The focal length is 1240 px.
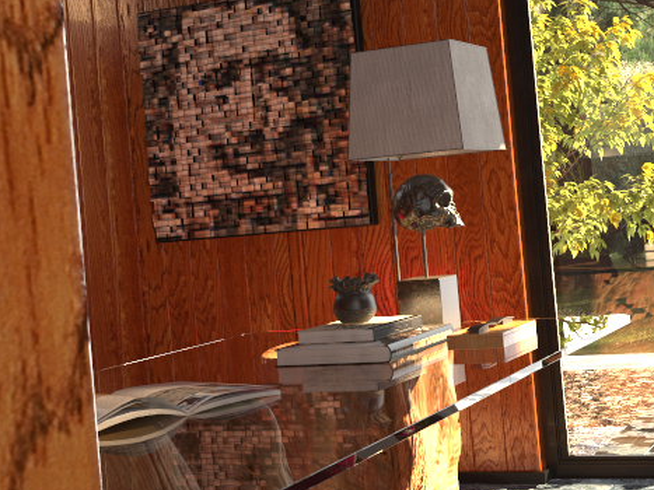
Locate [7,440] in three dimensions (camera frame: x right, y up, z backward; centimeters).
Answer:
(-10, -6, -41)

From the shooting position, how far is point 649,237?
4023 millimetres

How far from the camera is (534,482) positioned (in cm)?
416

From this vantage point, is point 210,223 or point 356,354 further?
point 210,223

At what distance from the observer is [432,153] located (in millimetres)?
3375

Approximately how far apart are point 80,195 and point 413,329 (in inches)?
94.0

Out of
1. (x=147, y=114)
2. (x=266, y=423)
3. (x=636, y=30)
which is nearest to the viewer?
(x=266, y=423)

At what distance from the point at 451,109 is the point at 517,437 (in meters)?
1.57

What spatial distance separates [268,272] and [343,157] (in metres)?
0.55

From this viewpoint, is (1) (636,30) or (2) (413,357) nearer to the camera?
(2) (413,357)

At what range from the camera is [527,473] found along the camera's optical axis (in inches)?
164

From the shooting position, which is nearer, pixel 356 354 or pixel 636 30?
pixel 356 354

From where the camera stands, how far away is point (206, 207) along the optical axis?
4.63 meters

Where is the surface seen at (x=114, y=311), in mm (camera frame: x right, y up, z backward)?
(-817, -254, -4930)

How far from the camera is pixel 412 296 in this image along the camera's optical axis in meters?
3.19

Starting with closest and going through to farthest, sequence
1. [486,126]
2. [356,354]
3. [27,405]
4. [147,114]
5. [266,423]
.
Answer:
[27,405] < [266,423] < [356,354] < [486,126] < [147,114]

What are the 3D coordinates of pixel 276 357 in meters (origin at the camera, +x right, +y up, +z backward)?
(-0.12, -0.27, -2.98)

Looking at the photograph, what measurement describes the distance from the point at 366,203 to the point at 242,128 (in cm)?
56

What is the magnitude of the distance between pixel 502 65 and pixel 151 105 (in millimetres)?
1374

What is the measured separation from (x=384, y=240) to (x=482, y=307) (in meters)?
0.43

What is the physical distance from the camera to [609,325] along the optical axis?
2961 millimetres

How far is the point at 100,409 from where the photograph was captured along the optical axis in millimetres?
2143

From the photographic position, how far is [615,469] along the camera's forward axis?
4109 mm
